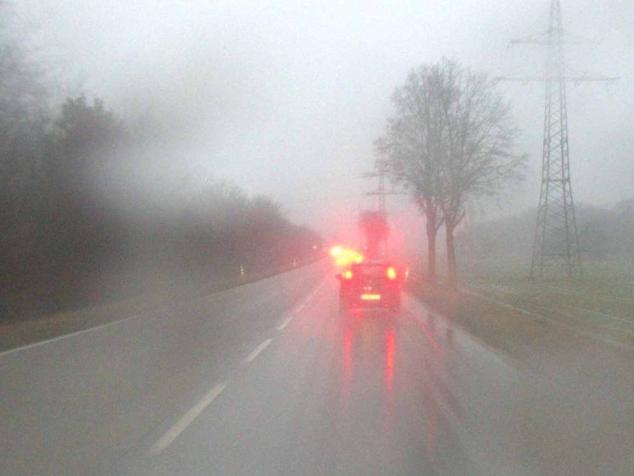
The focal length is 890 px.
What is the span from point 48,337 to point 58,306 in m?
13.3

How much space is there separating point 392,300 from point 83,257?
13.8 metres

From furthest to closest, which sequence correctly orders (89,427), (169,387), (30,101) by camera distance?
(30,101), (169,387), (89,427)

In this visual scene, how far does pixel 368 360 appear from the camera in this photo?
22.8 m

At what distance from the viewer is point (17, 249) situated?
26784mm

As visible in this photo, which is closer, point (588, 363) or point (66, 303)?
point (588, 363)

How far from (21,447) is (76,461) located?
731 millimetres

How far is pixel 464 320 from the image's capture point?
2208cm

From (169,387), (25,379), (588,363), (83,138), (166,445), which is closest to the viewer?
(166,445)

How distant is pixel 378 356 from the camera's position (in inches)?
898

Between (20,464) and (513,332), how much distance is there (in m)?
12.0

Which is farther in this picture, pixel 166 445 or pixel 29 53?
pixel 29 53

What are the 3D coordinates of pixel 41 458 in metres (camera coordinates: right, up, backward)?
(-2.12, -1.61, -6.96)

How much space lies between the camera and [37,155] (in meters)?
30.7

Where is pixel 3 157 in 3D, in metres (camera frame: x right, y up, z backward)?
(-9.70, 2.39, -28.30)

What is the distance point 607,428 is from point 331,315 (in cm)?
1471

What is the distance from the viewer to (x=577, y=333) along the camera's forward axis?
1536cm

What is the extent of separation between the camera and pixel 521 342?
15774 millimetres

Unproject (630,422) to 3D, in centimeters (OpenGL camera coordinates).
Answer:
(308, -173, -857)

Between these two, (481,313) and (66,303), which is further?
(66,303)

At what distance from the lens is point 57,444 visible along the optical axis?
7.34 meters

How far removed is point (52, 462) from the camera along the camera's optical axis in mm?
6753

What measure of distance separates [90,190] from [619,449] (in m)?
30.4
